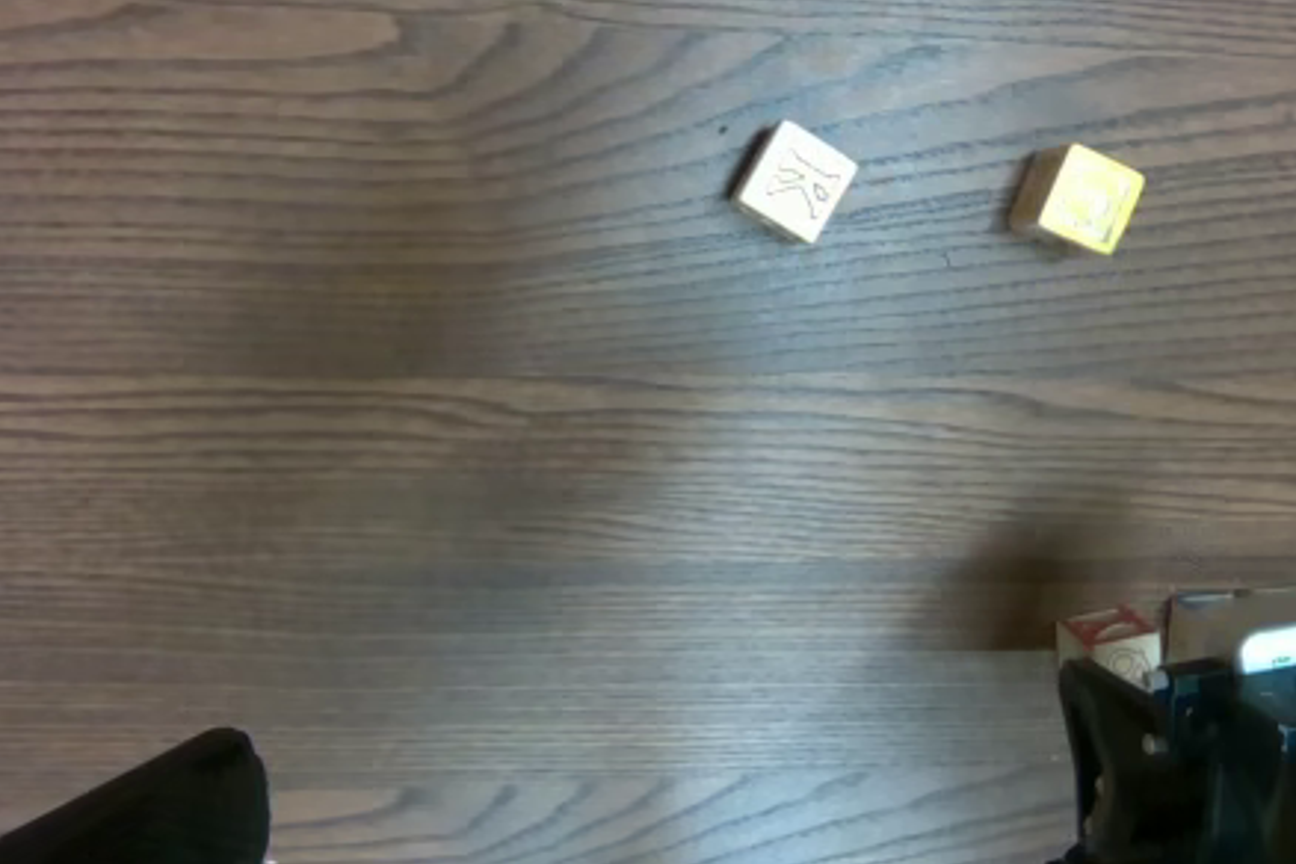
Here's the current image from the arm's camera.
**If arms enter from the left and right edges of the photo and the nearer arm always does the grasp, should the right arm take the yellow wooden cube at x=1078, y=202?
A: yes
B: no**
A

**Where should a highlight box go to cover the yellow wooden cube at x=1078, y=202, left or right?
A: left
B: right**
B

